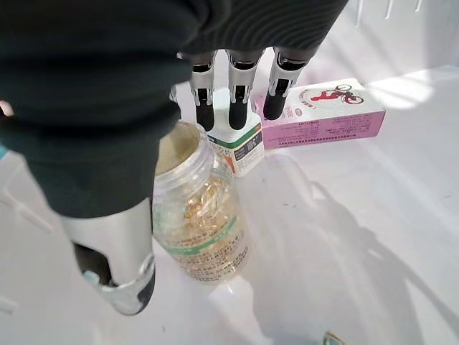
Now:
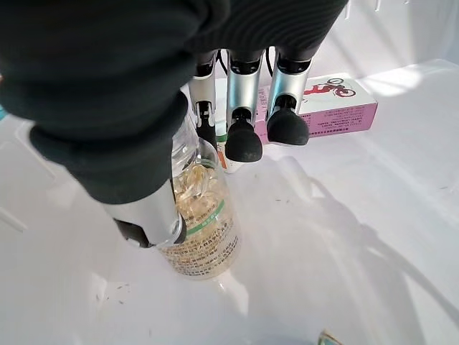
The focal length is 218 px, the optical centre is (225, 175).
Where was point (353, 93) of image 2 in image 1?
[361, 100]
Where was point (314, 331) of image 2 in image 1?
[319, 331]
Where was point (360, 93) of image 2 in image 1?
[368, 100]
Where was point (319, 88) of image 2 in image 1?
[327, 94]
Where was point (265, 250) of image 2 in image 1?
[271, 253]
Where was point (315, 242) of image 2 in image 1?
[320, 247]
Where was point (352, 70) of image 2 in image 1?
[361, 75]
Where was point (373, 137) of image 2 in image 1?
[379, 144]
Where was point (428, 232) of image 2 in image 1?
[430, 240]
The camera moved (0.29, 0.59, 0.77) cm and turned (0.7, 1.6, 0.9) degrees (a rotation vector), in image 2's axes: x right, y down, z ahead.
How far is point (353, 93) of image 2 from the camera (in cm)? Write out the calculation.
In image 1: (361, 100)
Lens distortion: small
Corrected for the turn = (361, 100) rotated by (-0.7, -1.6, -0.9) degrees = (351, 102)
Parallax in y = 102 − 93 = 9 px, too small to triangulate
Depth ≈ 19.9 cm
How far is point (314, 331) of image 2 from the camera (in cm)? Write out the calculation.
In image 1: (319, 331)
Lens distortion: small
Corrected for the turn = (319, 331) rotated by (-0.7, -1.6, -0.9) degrees = (315, 332)
Parallax in x = 315 − 314 = 1 px, too small to triangulate
Depth ≈ 11.2 cm
